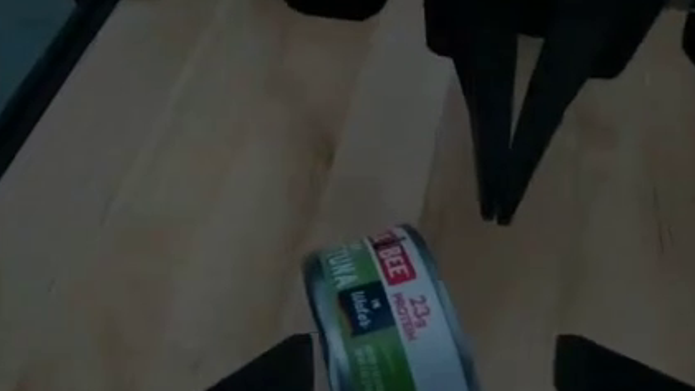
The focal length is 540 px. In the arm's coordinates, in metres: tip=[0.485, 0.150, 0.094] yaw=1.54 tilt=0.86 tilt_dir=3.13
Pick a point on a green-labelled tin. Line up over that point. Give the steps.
Green-labelled tin: pixel (405, 386)
Spot straight below the gripper: (434, 376)
Error right in the image ≈ -0.007 m
Error up in the image ≈ -0.001 m
Image right, in the arm's axes = (cos(yaw), sin(yaw)) = (cos(1.54), sin(1.54)) = (0.031, 1.000)
Image up, in the arm's axes = (-sin(yaw), cos(yaw)) = (-1.000, 0.031)
Move = error right × image right + error up × image up = -0.007 × (0.031, 1.000) + (-0.001) × (-1.000, 0.031) = (0.001, -0.007) m
Target = tip + move = (0.485, 0.150) + (0.001, -0.007) = (0.486, 0.143) m
Distance to move = √(0.001² + (-0.007)²) = 0.007 m
Lined up before the move (within 0.02 m)? 0.007 < 0.02, so yes
